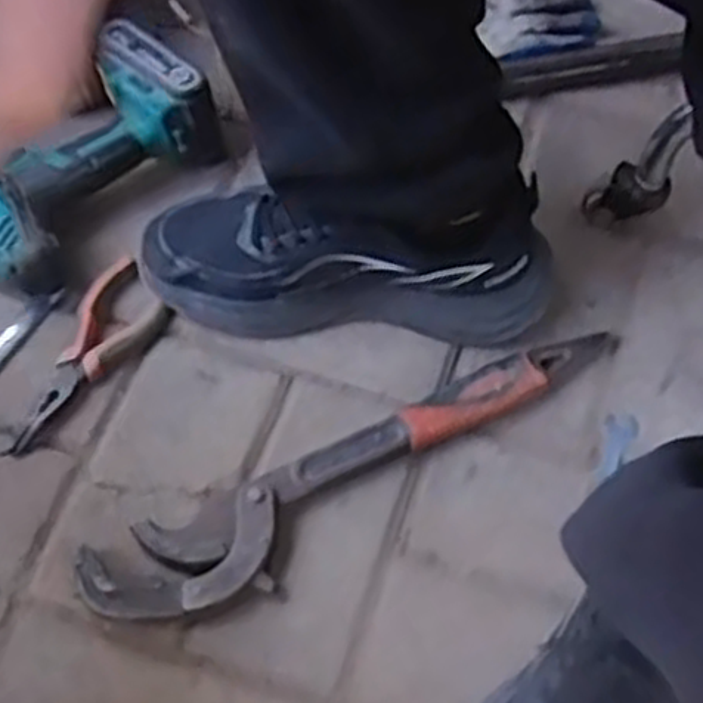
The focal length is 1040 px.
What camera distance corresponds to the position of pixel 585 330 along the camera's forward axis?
2.303 ft

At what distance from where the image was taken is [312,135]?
551 mm

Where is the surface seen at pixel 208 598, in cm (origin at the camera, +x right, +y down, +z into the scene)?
(-8.0, 13.9, 58.3)

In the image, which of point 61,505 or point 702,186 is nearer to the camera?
point 61,505

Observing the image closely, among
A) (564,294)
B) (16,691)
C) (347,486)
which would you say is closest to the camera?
(16,691)

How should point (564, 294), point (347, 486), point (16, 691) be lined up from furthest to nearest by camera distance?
point (564, 294) → point (347, 486) → point (16, 691)

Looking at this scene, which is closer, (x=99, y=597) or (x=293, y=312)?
(x=99, y=597)

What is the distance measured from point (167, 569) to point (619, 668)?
0.26m

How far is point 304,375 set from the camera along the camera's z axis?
69.4 cm

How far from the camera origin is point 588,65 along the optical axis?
0.82m

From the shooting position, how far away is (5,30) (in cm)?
19.9

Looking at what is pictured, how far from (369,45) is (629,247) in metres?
0.31

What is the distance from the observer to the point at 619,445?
65.8 centimetres

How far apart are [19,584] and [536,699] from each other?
0.30 metres

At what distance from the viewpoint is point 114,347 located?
68.2 cm

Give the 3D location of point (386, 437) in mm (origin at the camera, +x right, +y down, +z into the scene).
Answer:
(22, 54, 647)

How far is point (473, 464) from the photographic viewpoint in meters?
0.66

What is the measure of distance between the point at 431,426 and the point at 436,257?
0.345ft

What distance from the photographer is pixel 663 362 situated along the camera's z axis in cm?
69.2

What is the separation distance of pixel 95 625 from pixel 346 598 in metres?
0.14

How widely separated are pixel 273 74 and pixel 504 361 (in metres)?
0.26

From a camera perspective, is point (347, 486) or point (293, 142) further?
point (347, 486)

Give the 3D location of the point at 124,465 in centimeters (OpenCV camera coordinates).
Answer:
(-14.0, 7.1, 64.6)
